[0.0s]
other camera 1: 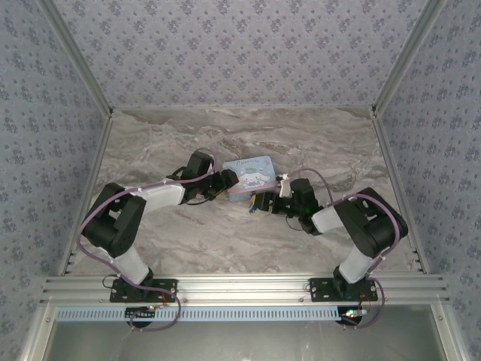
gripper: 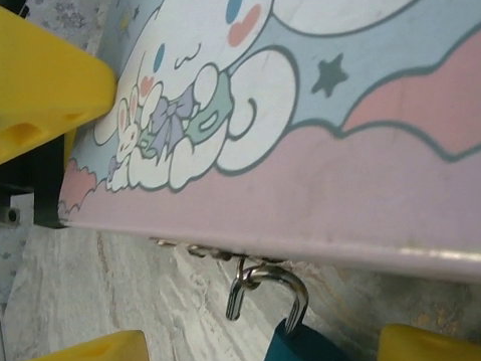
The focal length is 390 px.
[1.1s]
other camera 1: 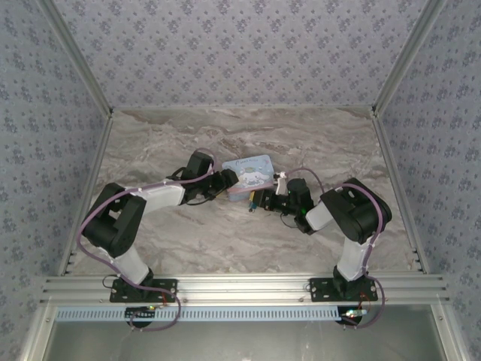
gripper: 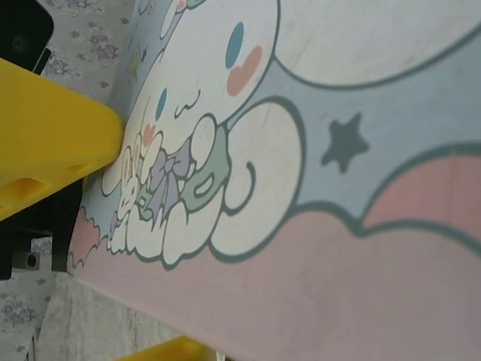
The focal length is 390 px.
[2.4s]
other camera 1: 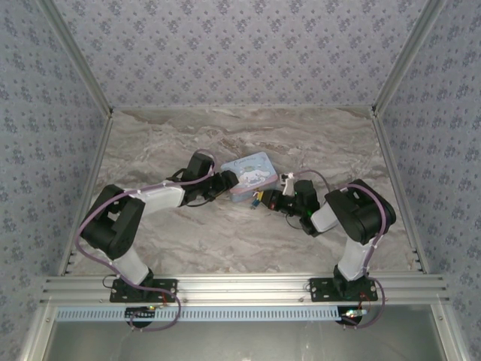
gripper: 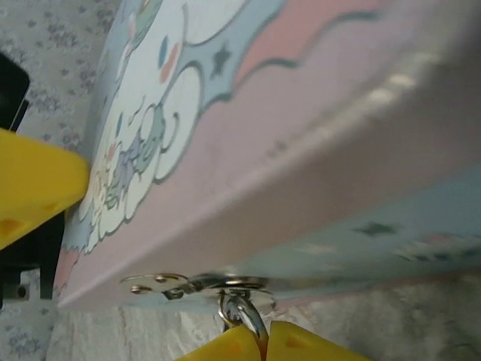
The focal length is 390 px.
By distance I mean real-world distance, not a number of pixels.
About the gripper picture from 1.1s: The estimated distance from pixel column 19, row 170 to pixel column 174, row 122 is 5.0 centimetres.
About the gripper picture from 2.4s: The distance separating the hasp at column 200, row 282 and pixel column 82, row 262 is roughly 4.4 centimetres.
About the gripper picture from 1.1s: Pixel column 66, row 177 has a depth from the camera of 11.7 centimetres.
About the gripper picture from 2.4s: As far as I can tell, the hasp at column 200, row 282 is 9.2 centimetres from the camera.
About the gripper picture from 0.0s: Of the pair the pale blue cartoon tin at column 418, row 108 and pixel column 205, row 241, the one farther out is pixel column 205, row 241.
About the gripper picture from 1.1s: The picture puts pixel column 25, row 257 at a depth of 19.4 centimetres.
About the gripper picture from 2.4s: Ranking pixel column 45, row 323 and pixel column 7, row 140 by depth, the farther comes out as pixel column 45, row 323.
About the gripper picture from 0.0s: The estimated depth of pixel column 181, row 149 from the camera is 7.8 centimetres.
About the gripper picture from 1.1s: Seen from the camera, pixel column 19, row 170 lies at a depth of 10.3 centimetres.
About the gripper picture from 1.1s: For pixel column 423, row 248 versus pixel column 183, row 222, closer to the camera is pixel column 423, row 248.
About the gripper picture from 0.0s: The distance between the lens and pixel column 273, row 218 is 5.2 centimetres.
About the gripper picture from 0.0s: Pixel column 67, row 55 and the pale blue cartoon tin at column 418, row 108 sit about 11.3 centimetres from each other.
